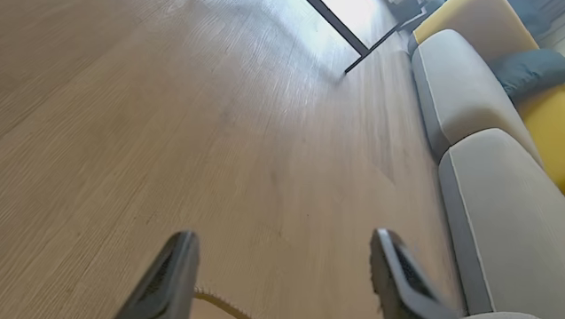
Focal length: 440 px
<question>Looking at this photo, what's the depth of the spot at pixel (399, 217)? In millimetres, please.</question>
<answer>about 1364mm</answer>
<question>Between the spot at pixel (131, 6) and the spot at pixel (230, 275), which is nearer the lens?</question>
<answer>the spot at pixel (230, 275)</answer>
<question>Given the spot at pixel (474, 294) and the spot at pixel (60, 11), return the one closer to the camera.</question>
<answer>the spot at pixel (60, 11)</answer>
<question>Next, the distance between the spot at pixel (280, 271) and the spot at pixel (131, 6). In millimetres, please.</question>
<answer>about 684mm</answer>
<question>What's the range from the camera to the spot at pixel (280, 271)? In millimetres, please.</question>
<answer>about 835mm</answer>
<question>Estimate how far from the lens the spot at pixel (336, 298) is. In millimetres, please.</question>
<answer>about 909mm</answer>
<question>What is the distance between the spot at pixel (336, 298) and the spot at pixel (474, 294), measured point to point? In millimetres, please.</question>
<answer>about 621mm</answer>
